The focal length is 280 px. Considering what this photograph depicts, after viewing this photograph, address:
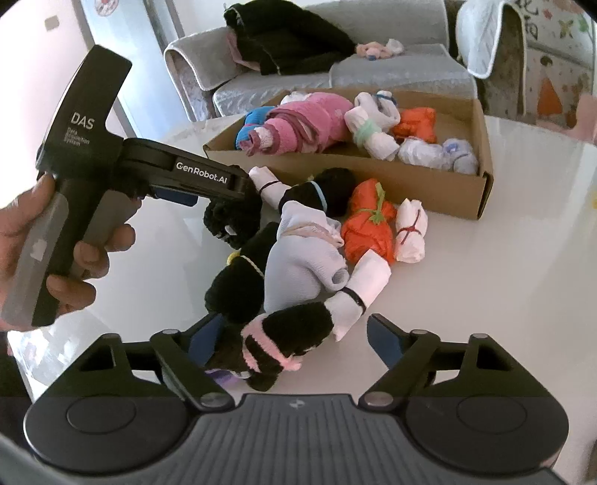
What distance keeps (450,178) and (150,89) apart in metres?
2.418

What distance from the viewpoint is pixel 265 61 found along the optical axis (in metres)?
1.075

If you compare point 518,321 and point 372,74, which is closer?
point 518,321

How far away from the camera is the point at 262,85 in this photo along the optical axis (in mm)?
1056

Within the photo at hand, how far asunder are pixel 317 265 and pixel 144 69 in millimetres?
2420

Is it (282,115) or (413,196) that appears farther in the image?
(282,115)

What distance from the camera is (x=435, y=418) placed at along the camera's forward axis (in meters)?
0.046

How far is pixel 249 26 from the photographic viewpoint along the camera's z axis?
1.035 metres

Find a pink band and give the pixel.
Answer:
(266, 341)

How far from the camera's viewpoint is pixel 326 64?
39.28 inches

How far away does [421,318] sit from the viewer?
0.170 metres

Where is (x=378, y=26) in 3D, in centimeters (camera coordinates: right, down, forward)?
(42.7, -119.5, 103.0)

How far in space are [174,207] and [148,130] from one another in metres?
2.375

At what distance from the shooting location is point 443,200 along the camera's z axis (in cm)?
21.4

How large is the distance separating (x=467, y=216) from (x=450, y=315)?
0.100 meters

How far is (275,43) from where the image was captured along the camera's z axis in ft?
3.410

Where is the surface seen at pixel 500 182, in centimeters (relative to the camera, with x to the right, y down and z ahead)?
(22.1, -7.9, 23.5)

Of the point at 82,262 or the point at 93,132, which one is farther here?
the point at 82,262
